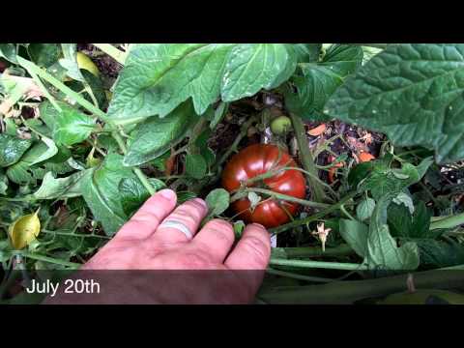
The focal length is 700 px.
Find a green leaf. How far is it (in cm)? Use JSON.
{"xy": [195, 74], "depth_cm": 53.7}
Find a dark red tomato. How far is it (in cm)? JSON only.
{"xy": [276, 183], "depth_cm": 73.0}
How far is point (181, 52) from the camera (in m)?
0.536
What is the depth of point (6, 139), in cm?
67.6
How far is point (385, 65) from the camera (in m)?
0.457
